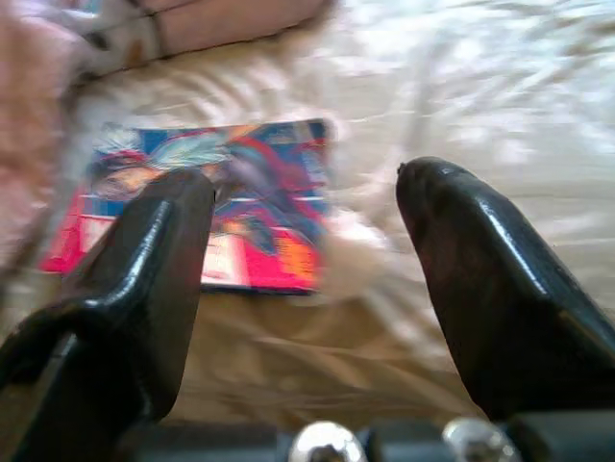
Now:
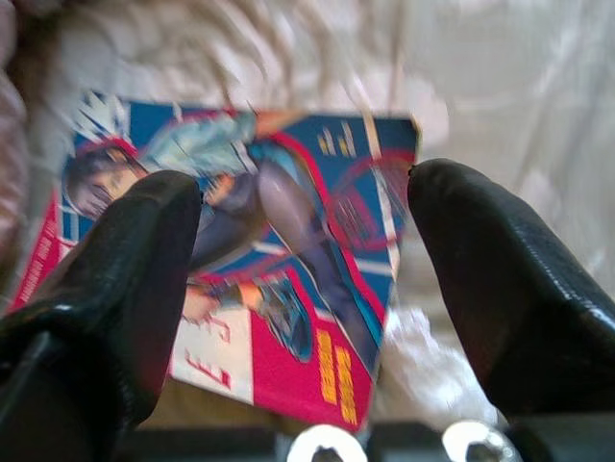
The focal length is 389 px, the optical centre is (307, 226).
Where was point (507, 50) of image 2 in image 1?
[373, 95]
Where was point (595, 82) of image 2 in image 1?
[419, 107]
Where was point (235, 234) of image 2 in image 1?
[219, 194]
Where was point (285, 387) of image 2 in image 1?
[261, 273]
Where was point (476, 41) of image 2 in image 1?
[355, 91]
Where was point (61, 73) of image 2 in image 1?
[77, 120]
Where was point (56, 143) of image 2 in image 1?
[78, 157]
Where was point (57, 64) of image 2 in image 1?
[73, 115]
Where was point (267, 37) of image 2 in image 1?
[230, 93]
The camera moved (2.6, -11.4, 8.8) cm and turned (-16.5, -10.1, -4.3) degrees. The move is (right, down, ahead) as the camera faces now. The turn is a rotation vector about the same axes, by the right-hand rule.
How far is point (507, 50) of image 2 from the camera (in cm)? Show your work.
In image 1: (373, 95)
Lens distortion: small
With the camera's turn undone = (373, 95) rotated by (16.5, 10.1, 4.3) degrees = (481, -50)
Parallax in y = -50 - 50 = -100 px
Pixels from centre = -50 - 226 = -276 px
Depth = (focal length * move down - pixels from centre * move ahead) / parallax = (389 * (-11.4) - (-276) * 8.8) / (-100) = (-4434.6 - (-2428.8)) / (-100) = -2005.8 / (-100) = 20.1 cm
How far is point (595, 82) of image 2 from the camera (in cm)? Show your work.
In image 1: (419, 107)
Lens distortion: small
With the camera's turn undone = (419, 107) rotated by (16.5, 10.1, 4.3) degrees = (538, -34)
Parallax in y = -34 - 82 = -116 px
Pixels from centre = -34 - 226 = -260 px
Depth = (focal length * move down - pixels from centre * move ahead) / parallax = (389 * (-11.4) - (-260) * 8.8) / (-116) = (-4434.6 - (-2288)) / (-116) = -2146.6 / (-116) = 18.5 cm
